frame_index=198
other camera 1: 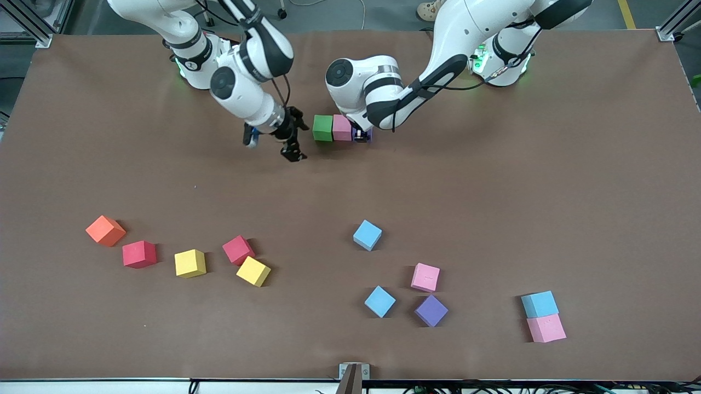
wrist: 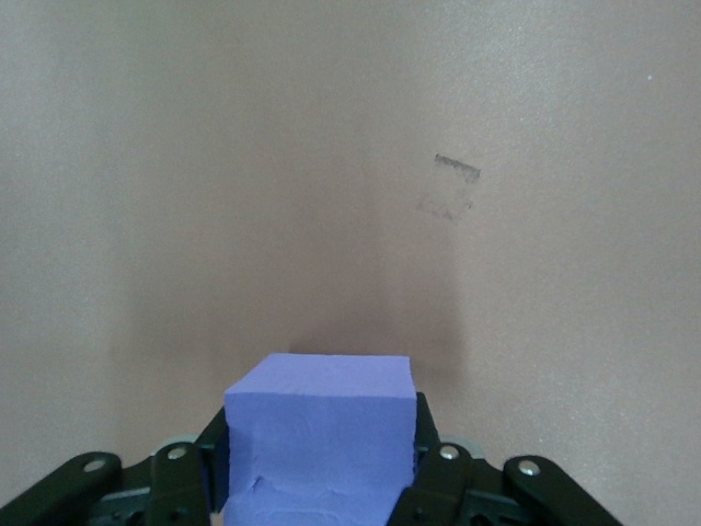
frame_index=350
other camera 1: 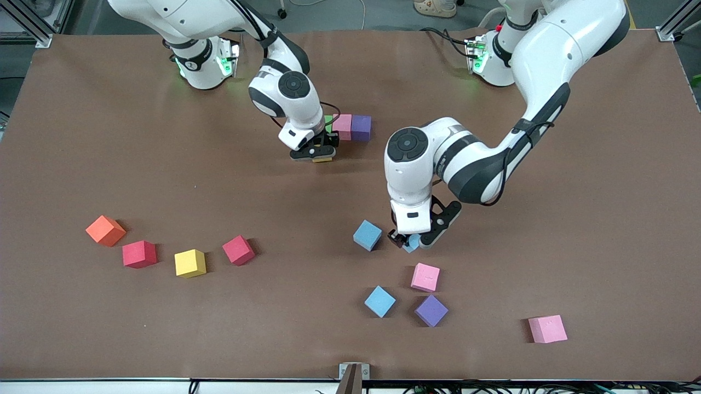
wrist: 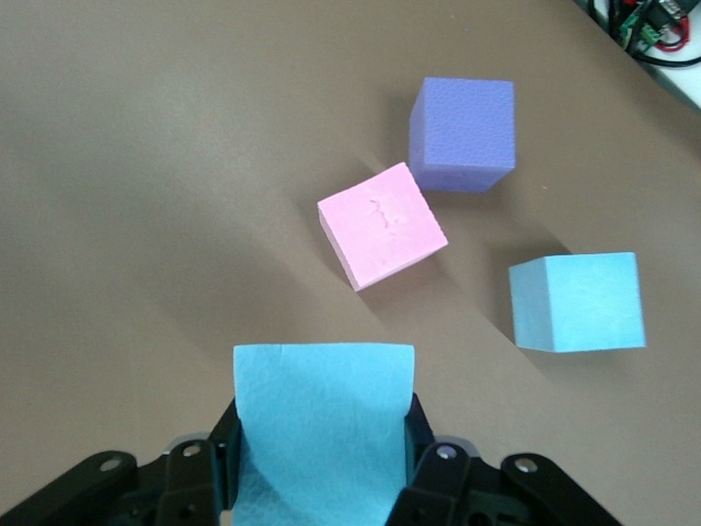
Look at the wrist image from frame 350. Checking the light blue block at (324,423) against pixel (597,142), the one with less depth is the light blue block at (324,423).
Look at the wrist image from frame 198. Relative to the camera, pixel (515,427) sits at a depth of 172mm.
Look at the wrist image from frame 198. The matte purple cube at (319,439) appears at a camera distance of 126mm.
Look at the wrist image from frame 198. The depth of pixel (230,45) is 200mm.
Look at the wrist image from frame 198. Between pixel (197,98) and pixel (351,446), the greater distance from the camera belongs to pixel (197,98).
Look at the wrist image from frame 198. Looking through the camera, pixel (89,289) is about 210mm away.
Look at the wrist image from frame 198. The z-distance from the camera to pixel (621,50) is 169mm.
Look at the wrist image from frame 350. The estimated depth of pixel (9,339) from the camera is 308mm.
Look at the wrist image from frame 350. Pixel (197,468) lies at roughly 106mm from the camera.
